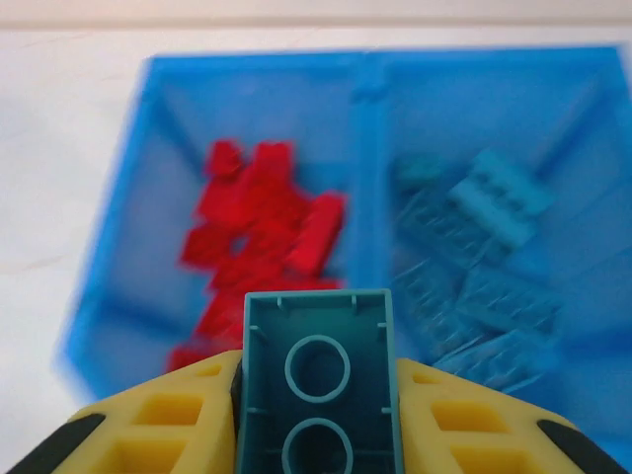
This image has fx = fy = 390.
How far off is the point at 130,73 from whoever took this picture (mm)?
I'd estimate 416 mm.
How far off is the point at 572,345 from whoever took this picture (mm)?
I'd estimate 256 mm.
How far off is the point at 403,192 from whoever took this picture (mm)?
I'd estimate 314 mm.
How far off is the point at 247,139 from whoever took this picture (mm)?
I'd estimate 325 mm.
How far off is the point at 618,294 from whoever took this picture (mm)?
I'd estimate 216 mm.
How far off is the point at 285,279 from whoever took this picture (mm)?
I'd estimate 288 mm.
